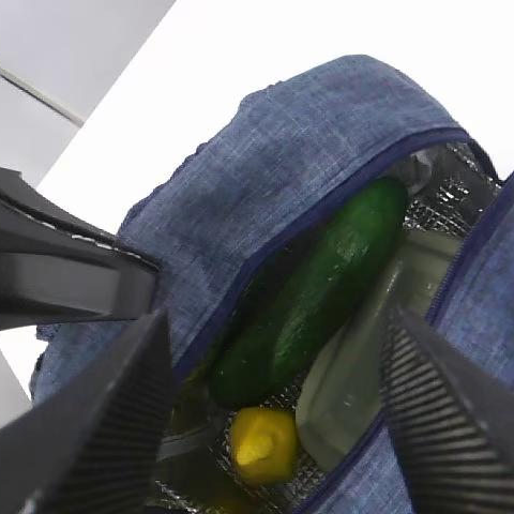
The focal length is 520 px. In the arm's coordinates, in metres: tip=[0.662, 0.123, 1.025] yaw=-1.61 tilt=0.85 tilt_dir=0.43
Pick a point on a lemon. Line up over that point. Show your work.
Lemon: at (256, 441)
Spot straight below the gripper: (442, 381)
Gap right in the image ≈ -0.064 m
Gap up in the image ≈ -0.028 m
Image right, in the arm's axes = (cos(yaw), sin(yaw)) = (cos(-1.61), sin(-1.61)) = (-0.039, -0.999)
Image up, in the arm's axes = (-sin(yaw), cos(yaw)) = (0.999, -0.039)
Move = gap right · image right + gap up · image up = -0.064 · (-0.039, -0.999) + (-0.028) · (0.999, -0.039) = (-0.025, 0.065) m
Target = tip + move = (0.662, 0.123) + (-0.025, 0.065) = (0.637, 0.188) m
Distance to move = √((-0.025)² + 0.065²) = 0.070 m
Lined up to begin with (within 0.02 m)? 0.070 ≥ 0.02, so no
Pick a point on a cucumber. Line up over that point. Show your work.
Cucumber: at (307, 295)
Spot straight below the gripper: (442, 381)
Gap right in the image ≈ -0.027 m
Gap up in the image ≈ 0.031 m
Image right, in the arm's axes = (cos(yaw), sin(yaw)) = (cos(-1.61), sin(-1.61)) = (-0.039, -0.999)
Image up, in the arm's axes = (-sin(yaw), cos(yaw)) = (0.999, -0.039)
Move = gap right · image right + gap up · image up = -0.027 · (-0.039, -0.999) + 0.031 · (0.999, -0.039) = (0.032, 0.026) m
Target = tip + move = (0.662, 0.123) + (0.032, 0.026) = (0.694, 0.149) m
Distance to move = √(0.032² + 0.026²) = 0.041 m
Lined up to begin with (within 0.02 m)? 0.041 ≥ 0.02, so no
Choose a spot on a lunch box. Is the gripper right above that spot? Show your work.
Lunch box: at (361, 359)
Spot straight below the gripper: (442, 381)
Gap right in the image ≈ -0.012 m
Gap up in the image ≈ 0.006 m
Image right, in the arm's axes = (cos(yaw), sin(yaw)) = (cos(-1.61), sin(-1.61)) = (-0.039, -0.999)
Image up, in the arm's axes = (-sin(yaw), cos(yaw)) = (0.999, -0.039)
Move = gap right · image right + gap up · image up = -0.012 · (-0.039, -0.999) + 0.006 · (0.999, -0.039) = (0.006, 0.012) m
Target = tip + move = (0.662, 0.123) + (0.006, 0.012) = (0.668, 0.135) m
Distance to move = √(0.006² + 0.012²) = 0.013 m
Lined up (within 0.02 m)? 0.013 < 0.02, so yes
